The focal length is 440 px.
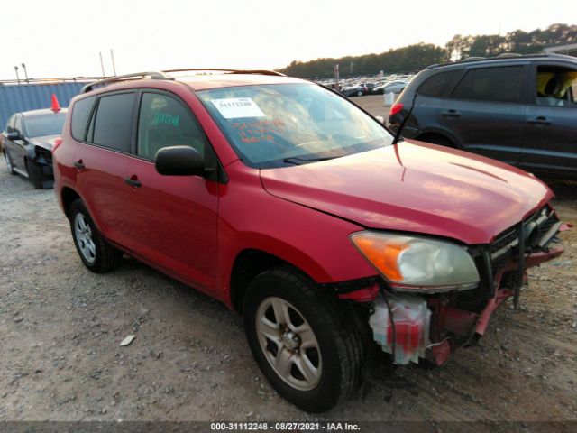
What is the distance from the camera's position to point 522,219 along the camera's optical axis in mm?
2143

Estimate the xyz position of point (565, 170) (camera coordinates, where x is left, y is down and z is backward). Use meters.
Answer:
(-3.26, -0.55, -5.15)

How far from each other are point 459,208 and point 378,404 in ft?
3.79

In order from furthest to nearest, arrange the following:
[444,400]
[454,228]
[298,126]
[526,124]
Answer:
[526,124]
[298,126]
[444,400]
[454,228]

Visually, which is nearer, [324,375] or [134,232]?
[324,375]

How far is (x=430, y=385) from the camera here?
250cm

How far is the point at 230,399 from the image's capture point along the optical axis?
2.51 meters

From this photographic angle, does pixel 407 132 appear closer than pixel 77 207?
No

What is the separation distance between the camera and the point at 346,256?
75.7 inches

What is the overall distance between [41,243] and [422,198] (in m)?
4.94

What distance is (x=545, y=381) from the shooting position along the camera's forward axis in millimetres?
2475

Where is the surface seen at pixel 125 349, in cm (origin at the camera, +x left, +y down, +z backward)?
(113, 93, -305)

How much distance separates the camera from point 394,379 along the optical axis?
81.4 inches

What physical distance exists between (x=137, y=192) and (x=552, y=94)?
16.7 ft

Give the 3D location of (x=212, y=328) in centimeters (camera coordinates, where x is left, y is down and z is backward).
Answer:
(56, 82, -322)

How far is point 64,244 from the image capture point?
17.4 feet

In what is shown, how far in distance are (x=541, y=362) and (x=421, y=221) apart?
1.43m

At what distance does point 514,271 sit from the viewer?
7.54 ft

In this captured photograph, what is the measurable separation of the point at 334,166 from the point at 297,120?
2.02ft

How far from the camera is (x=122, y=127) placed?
349cm

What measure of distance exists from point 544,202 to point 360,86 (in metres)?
44.3

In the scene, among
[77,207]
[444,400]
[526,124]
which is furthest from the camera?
[526,124]
